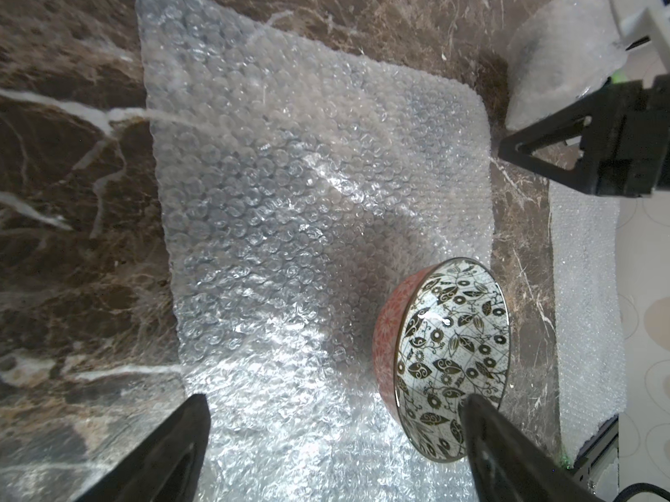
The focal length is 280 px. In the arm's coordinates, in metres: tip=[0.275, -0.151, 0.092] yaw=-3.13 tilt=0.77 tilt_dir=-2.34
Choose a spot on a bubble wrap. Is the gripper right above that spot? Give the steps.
Bubble wrap: pixel (323, 154)
Spot straight below the gripper: (254, 351)
Error right in the picture ≈ 0.045 m
Error up in the picture ≈ 0.117 m
Picture right, in the arm's axes = (cos(yaw), sin(yaw)) = (cos(-3.13), sin(-3.13)) = (-1.000, -0.012)
Picture up, in the arm's axes = (-sin(yaw), cos(yaw)) = (0.012, -1.000)
Move = error right · picture right + error up · picture up = 0.045 · (-1.000, -0.012) + 0.117 · (0.012, -1.000) = (-0.044, -0.118) m
Target = tip + move = (0.275, -0.151) + (-0.044, -0.118) = (0.231, -0.269) m
Distance to move = √((-0.044)² + (-0.118)²) = 0.126 m
Lined up (within 0.02 m)? 0.126 ≥ 0.02, so no
